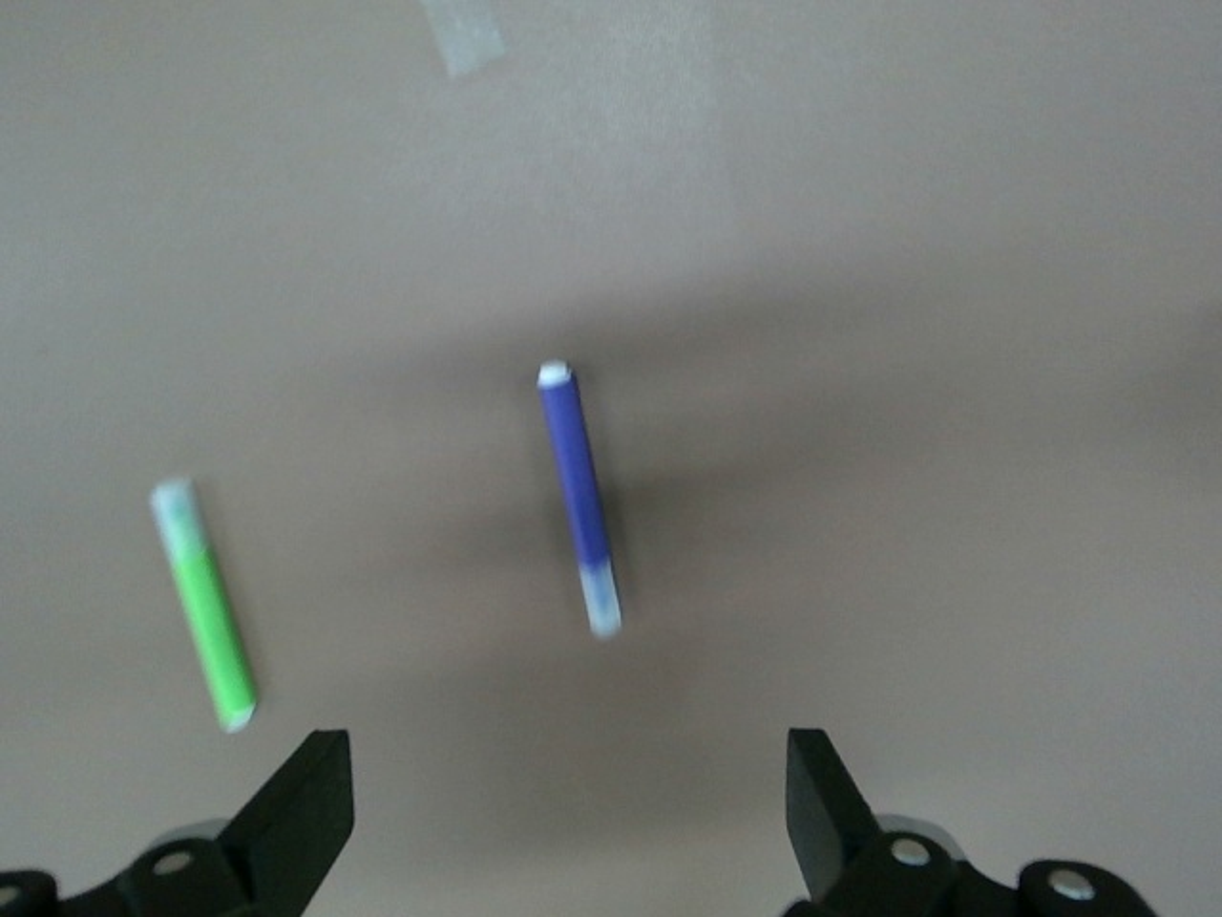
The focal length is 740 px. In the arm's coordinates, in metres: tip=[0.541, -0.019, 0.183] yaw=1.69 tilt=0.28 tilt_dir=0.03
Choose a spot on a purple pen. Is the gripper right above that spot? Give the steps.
Purple pen: at (579, 503)
Spot straight below the gripper: (604, 452)
Offset right in the picture ~ -0.012 m
Offset up in the picture ~ -0.021 m
Picture right, in the arm's axes = (cos(yaw), sin(yaw)) = (cos(1.69), sin(1.69)) = (-0.119, 0.993)
Picture up, in the arm's axes = (-sin(yaw), cos(yaw)) = (-0.993, -0.119)
Move = offset right * picture right + offset up * picture up = -0.012 * (-0.119, 0.993) + (-0.021) * (-0.993, -0.119) = (0.022, -0.009) m
Goal = tip + move = (0.541, -0.019) + (0.022, -0.009) = (0.563, -0.028) m
Distance to move = sqrt(0.022**2 + (-0.009)**2) = 0.024 m
Lined up (within 0.02 m)? 0.024 >= 0.02, so no
